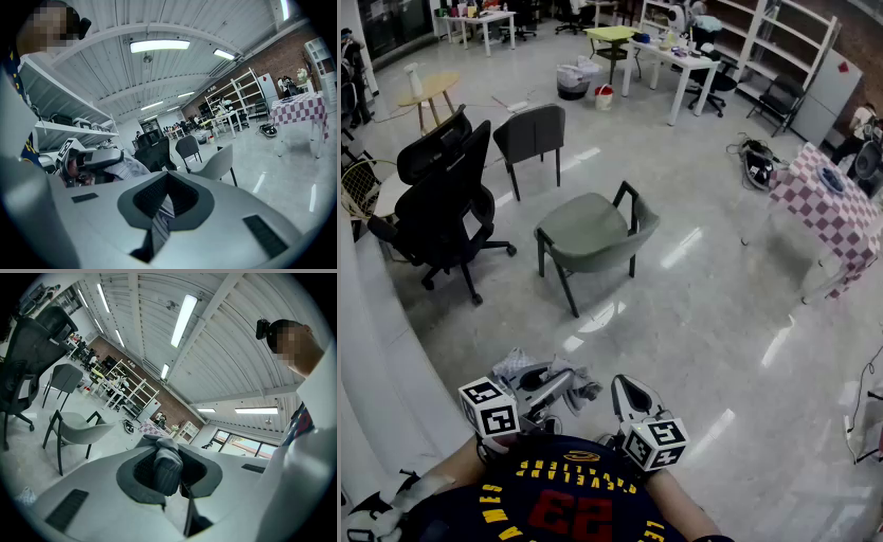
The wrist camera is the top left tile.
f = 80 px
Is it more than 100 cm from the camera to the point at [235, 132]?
yes
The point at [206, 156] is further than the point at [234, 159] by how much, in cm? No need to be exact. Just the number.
70
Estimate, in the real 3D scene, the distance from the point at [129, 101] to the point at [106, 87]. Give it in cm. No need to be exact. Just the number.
153
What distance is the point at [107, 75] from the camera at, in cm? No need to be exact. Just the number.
153
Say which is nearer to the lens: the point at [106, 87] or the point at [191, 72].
point at [106, 87]
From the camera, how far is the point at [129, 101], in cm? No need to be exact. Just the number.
344
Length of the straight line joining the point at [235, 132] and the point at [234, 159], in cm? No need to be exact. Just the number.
164
